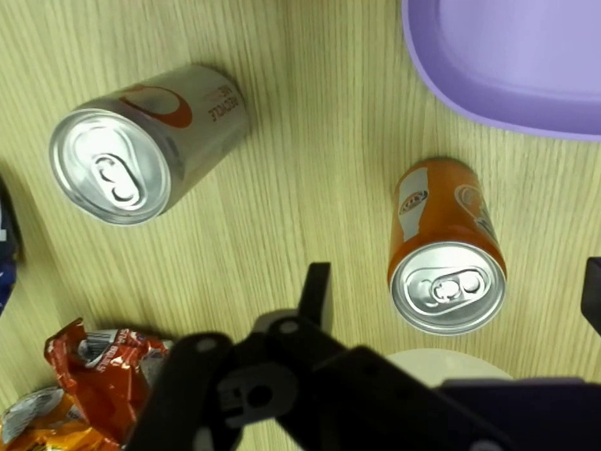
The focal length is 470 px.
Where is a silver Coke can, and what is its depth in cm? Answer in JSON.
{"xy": [148, 145], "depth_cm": 19.5}
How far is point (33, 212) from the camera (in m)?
0.342
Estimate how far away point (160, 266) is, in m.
0.356
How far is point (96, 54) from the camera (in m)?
0.283
